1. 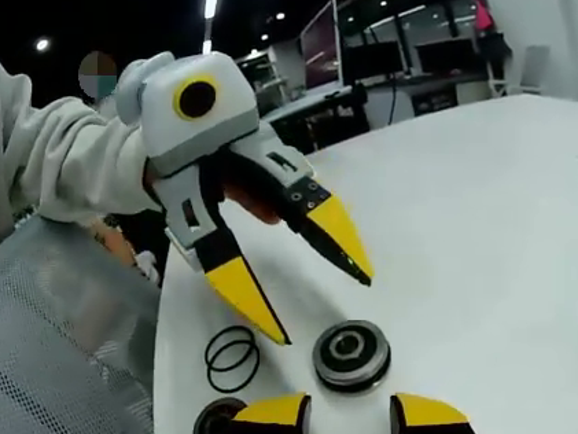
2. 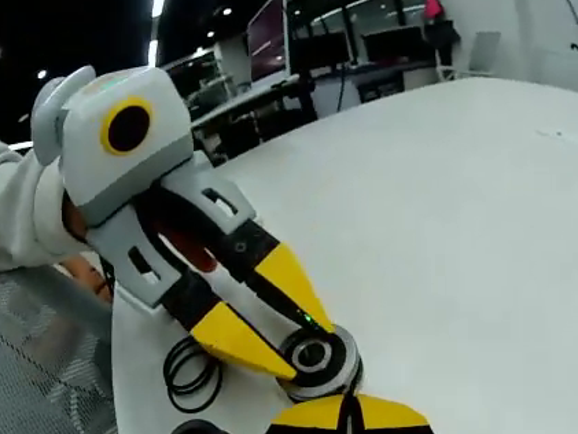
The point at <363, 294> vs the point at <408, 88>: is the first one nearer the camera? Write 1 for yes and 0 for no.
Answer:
1
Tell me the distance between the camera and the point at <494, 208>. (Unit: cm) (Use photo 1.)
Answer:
~22.7 cm
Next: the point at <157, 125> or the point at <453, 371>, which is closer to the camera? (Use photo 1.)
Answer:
the point at <453, 371>
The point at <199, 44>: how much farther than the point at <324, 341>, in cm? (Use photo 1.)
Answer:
~372.2 cm
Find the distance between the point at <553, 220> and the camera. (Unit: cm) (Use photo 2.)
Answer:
~15.4 cm
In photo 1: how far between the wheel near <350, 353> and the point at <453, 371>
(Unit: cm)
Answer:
~5.7 cm
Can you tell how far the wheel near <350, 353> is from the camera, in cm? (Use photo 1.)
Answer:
~13.5 cm
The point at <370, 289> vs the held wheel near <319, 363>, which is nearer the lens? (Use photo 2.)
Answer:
the held wheel near <319, 363>
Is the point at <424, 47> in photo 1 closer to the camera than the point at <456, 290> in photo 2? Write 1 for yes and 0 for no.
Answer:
0
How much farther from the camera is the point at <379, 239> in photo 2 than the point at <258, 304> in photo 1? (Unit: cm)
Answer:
7.9 cm
